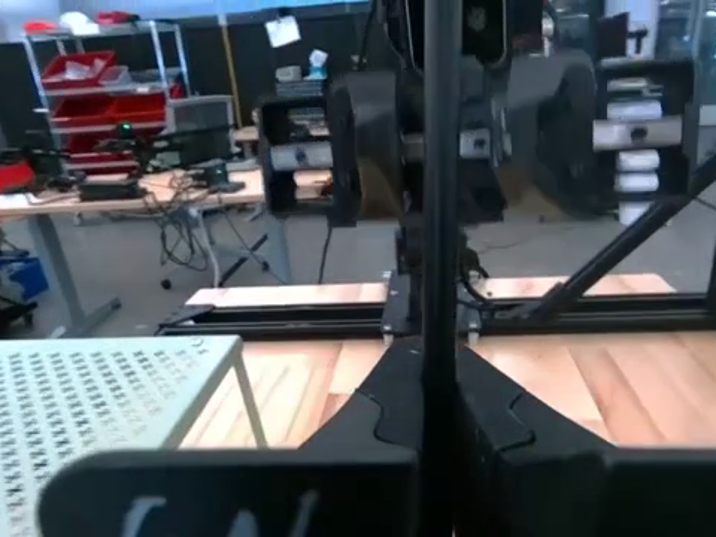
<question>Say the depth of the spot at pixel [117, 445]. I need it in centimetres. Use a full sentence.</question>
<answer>The spot at pixel [117, 445] appears at a camera distance of 25.2 cm.</answer>
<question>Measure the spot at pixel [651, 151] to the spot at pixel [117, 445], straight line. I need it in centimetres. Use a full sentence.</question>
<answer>Going straight from the spot at pixel [651, 151] to the spot at pixel [117, 445] covers 28.4 cm.</answer>
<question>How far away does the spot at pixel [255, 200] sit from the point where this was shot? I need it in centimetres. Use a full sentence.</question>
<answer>Relative to the camera, the spot at pixel [255, 200] sits at a depth of 184.4 cm.</answer>
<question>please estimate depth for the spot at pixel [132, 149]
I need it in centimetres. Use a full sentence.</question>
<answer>The distance between the lens and the spot at pixel [132, 149] is 254.1 cm.</answer>
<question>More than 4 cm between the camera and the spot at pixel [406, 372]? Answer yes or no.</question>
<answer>Yes.</answer>
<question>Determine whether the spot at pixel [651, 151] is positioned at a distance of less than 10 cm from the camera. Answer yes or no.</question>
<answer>No.</answer>
